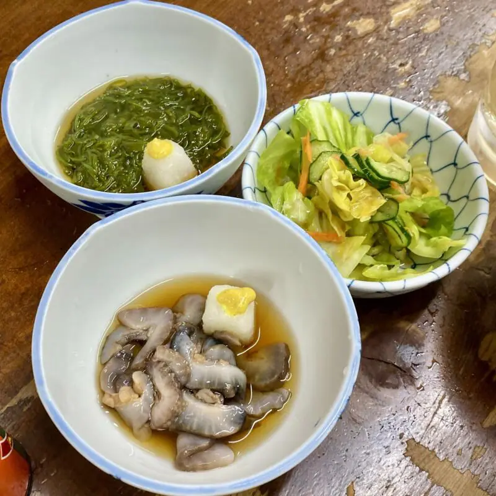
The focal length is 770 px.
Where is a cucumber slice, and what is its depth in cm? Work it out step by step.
Pixel: (389, 171)
Edge pixels: (366, 162), (409, 178)
Span in the image = √((409 − 366)² + (178 − 162)²) = 46 px
Physical span ≈ 2.1 cm
Depth = focal length × physical span ÷ span in the image = 770 × 2.1 ÷ 46 = 35.2 cm
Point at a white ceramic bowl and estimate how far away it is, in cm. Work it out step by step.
Pixel: (441, 163)
Edge pixels: (286, 109), (483, 224)
Span in the image = √((483 − 286)² + (224 − 109)²) = 228 px
Physical span ≈ 11.1 cm
Depth = focal length × physical span ÷ span in the image = 770 × 11.1 ÷ 228 = 37.5 cm
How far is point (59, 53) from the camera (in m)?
0.392
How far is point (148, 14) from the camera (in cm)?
40.1
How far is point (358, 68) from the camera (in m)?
0.434
